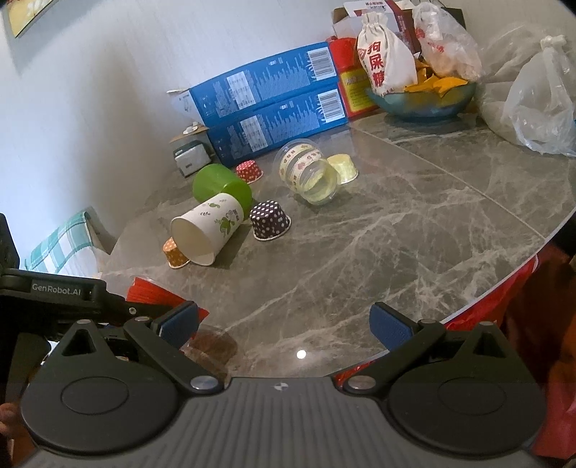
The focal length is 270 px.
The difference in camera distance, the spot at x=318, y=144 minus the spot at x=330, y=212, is one hundred ninety-eight millimetres.
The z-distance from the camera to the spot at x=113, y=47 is five hundred twenty-one millimetres.
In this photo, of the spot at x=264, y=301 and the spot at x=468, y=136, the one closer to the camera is the spot at x=264, y=301.
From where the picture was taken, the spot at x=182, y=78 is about six hundred forty-four millimetres away.
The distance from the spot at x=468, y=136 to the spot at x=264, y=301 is four hundred thirteen millimetres.
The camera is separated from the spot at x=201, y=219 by two hundred ninety-two millimetres.
